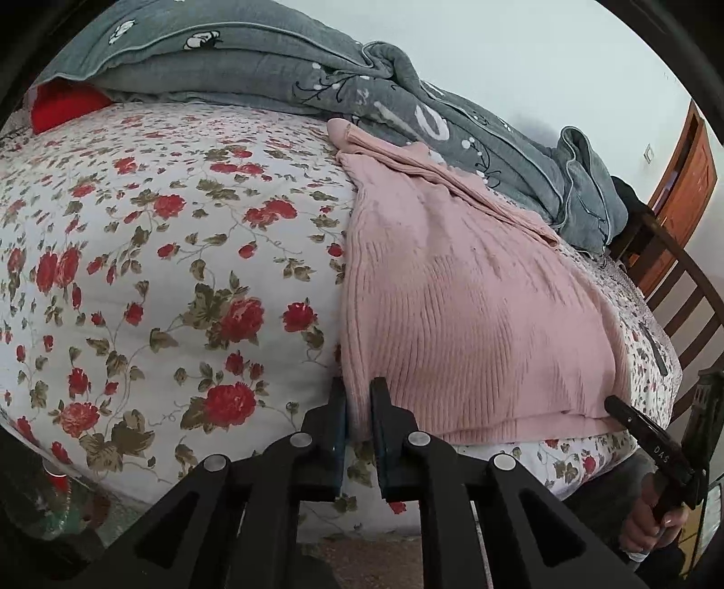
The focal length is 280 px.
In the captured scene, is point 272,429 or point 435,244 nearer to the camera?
point 272,429

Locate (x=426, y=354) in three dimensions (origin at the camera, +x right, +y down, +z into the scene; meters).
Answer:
(0.032, 0.018, 0.124)

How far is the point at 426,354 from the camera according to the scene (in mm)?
124

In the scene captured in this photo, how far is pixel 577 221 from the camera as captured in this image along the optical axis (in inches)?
22.68

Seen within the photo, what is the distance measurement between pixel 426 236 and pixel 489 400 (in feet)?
0.367

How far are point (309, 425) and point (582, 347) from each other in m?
0.226

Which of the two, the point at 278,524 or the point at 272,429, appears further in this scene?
the point at 272,429

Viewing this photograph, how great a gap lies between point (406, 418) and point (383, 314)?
5.1cm

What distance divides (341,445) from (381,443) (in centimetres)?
1.2

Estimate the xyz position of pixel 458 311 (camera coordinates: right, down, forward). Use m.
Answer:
(0.053, -0.002, 0.139)

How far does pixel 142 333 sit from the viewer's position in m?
0.095

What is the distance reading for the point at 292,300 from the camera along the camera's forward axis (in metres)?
0.122

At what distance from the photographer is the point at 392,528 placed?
0.092 m

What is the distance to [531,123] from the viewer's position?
703mm

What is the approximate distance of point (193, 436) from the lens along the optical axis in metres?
0.086

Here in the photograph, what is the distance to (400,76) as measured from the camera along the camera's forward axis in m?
0.440

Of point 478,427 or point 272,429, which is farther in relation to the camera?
point 478,427
